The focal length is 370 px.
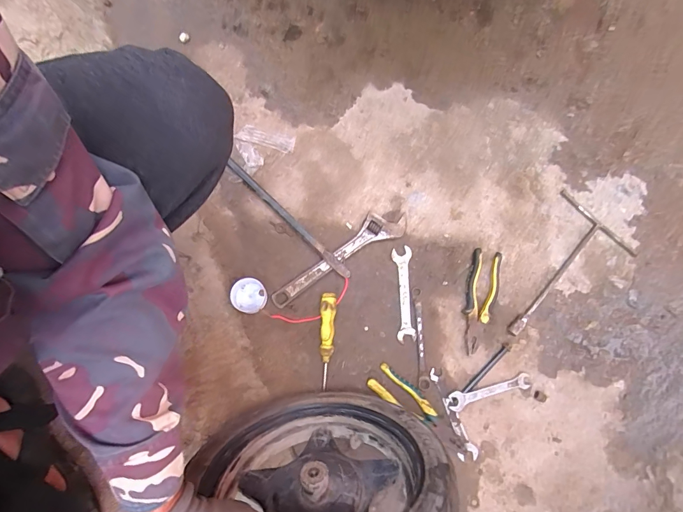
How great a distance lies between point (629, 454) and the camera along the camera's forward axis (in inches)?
25.22

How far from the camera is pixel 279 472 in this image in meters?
0.515

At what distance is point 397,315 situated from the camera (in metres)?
0.687

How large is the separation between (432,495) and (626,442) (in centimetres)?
47.4

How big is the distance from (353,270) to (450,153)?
304mm

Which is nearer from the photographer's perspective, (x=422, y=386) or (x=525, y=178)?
(x=422, y=386)

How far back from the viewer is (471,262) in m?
0.705

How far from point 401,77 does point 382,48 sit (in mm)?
73

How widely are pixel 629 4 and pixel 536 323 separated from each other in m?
0.690

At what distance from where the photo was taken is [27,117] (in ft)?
0.678

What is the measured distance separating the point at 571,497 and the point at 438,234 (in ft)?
1.647

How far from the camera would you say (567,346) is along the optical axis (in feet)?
2.212

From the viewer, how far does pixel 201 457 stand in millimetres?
498

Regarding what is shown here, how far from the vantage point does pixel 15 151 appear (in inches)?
7.99

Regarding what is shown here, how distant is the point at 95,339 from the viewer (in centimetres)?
30.8

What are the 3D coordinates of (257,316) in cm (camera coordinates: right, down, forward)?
(-15.2, 10.8, 66.8)

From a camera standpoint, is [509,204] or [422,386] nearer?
[422,386]

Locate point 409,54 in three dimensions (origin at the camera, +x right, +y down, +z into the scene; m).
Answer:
(0.141, -0.418, 0.771)

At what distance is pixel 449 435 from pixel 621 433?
0.303 meters

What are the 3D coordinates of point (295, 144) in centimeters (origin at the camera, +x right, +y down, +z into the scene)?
(-9.3, -22.4, 74.8)
